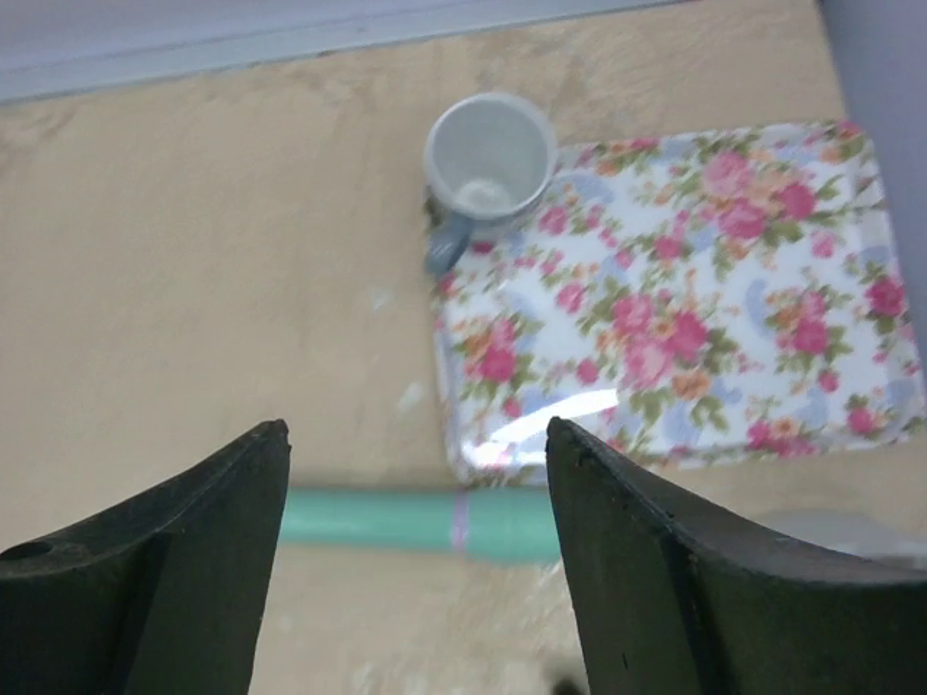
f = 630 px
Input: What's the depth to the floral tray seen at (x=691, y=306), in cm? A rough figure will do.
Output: Roughly 41 centimetres.
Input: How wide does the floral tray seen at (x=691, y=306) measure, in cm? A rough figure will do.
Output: Roughly 30 centimetres.
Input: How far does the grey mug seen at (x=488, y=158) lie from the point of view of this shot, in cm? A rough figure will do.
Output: Roughly 34 centimetres.
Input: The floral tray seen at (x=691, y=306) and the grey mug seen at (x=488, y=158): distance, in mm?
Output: Roughly 172 millimetres.
